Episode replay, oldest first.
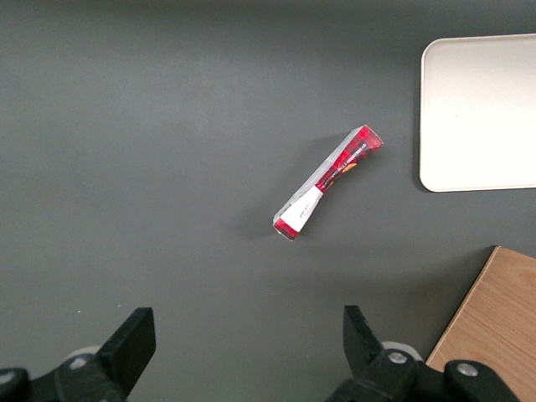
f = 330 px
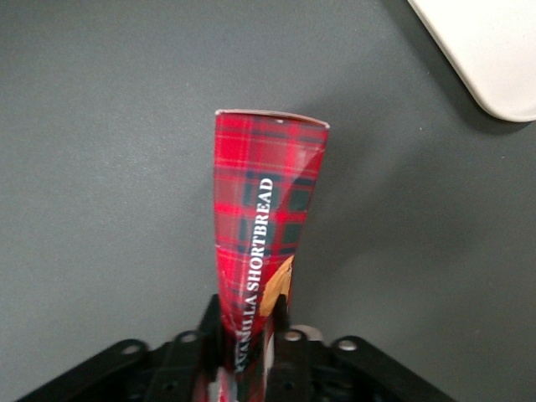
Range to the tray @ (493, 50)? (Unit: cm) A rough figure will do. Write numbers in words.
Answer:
Twenty centimetres
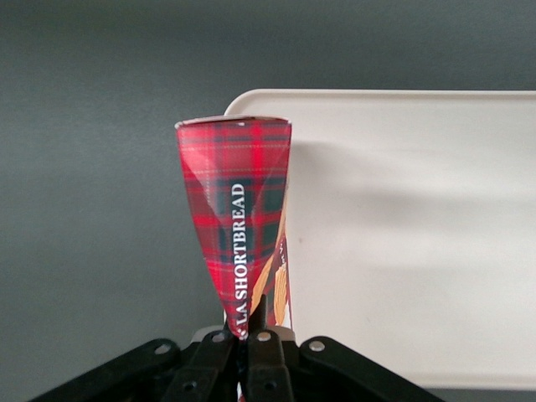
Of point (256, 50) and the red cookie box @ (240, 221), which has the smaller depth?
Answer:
The red cookie box @ (240, 221)
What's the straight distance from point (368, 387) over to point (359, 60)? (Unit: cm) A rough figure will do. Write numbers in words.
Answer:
Twenty-six centimetres
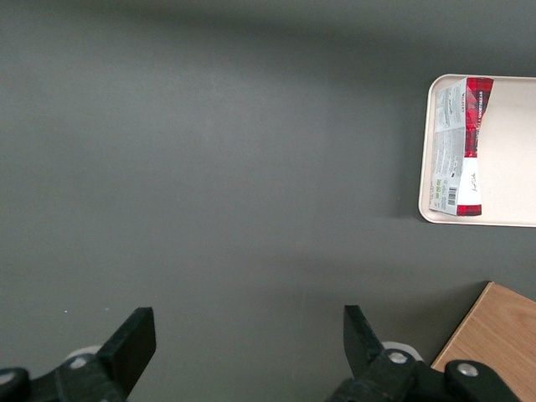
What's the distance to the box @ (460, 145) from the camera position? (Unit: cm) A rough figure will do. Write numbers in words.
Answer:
Fifty-two centimetres
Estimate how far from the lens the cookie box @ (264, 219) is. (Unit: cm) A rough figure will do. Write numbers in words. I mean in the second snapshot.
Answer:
Eleven centimetres
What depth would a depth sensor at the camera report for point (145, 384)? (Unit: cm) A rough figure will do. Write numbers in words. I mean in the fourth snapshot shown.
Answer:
Sixty-five centimetres
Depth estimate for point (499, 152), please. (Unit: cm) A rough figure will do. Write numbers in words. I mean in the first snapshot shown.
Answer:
Fifty-nine centimetres
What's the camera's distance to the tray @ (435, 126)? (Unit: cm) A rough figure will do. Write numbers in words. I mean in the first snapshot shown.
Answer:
Fifty-eight centimetres
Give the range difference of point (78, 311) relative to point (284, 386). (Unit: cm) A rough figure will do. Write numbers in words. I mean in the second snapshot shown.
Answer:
Fifteen centimetres
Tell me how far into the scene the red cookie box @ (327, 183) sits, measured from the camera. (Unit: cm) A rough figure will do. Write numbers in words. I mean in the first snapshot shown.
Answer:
Forty-nine centimetres
